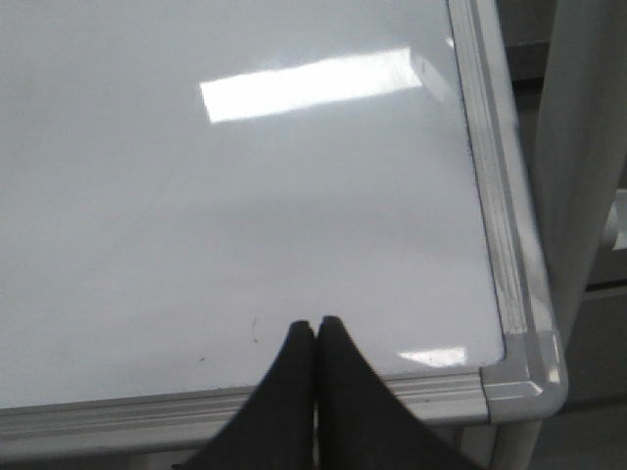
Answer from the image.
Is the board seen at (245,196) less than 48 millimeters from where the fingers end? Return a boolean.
false

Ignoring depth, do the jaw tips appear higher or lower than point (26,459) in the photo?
higher

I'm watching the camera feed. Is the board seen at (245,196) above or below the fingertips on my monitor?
above

